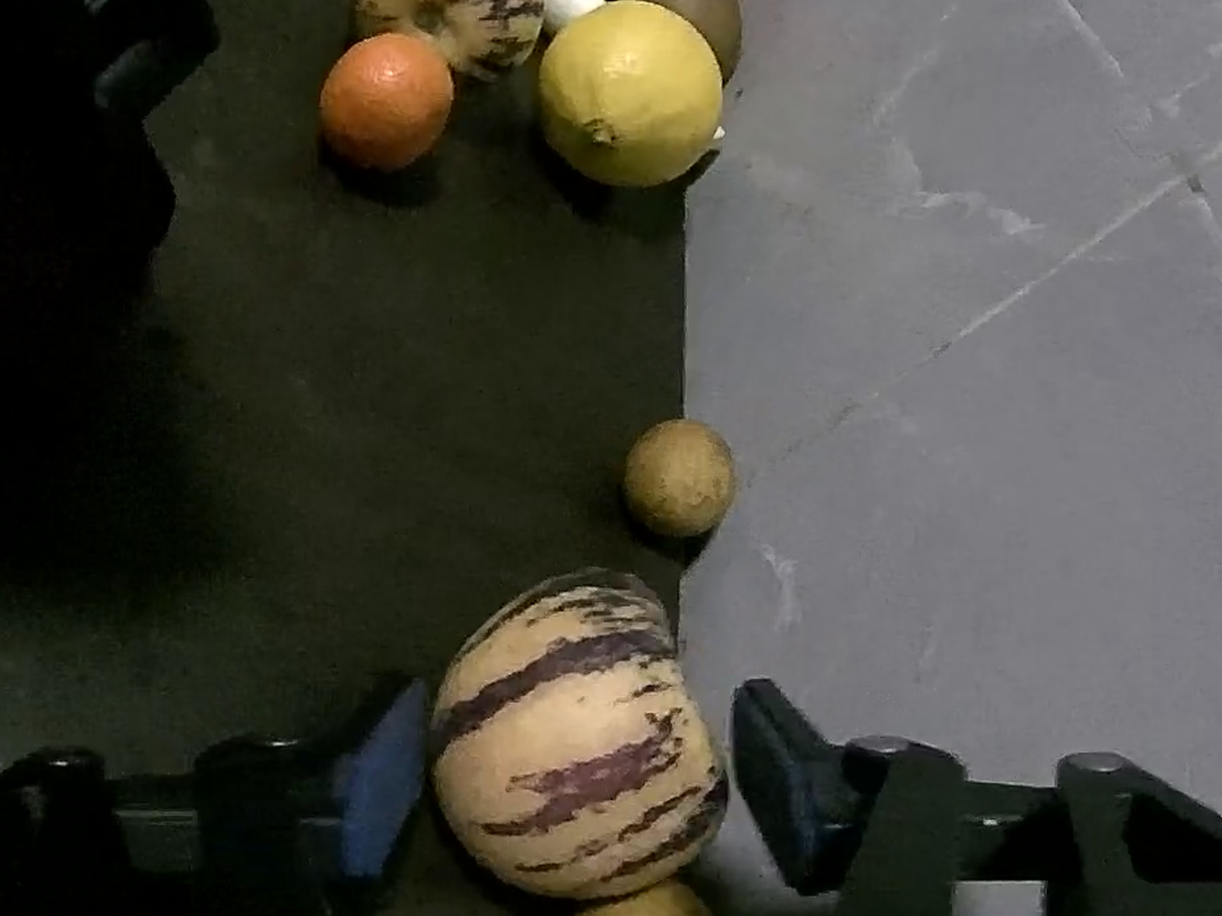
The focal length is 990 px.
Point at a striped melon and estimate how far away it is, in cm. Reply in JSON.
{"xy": [575, 767], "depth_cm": 13.4}
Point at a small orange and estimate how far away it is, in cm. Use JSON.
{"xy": [385, 102], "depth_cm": 20.6}
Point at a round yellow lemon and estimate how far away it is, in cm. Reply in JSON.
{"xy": [626, 83], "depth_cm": 25.0}
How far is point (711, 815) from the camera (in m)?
0.144
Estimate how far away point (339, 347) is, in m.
0.200
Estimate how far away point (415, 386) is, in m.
0.209
